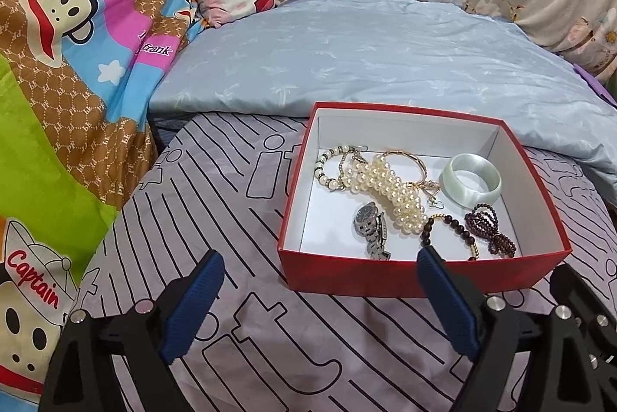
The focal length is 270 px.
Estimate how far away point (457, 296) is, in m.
0.069
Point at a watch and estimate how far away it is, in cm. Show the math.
Pixel: (371, 226)
Endpoints: (360, 235), (386, 229)
Apparent span = sqrt((386 - 360)^2 + (235 - 229)^2) = 27 px
Real span: about 2.4 cm
Depth = focal length * real span / apparent span = 270 * 2.4 / 27 = 24.0 cm
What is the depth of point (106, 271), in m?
0.199
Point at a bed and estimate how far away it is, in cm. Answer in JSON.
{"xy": [301, 353], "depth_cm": 16.5}
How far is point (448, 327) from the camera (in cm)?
6.9
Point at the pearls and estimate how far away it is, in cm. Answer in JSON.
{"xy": [390, 192], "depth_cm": 24.5}
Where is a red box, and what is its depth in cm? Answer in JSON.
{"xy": [391, 279], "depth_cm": 16.4}
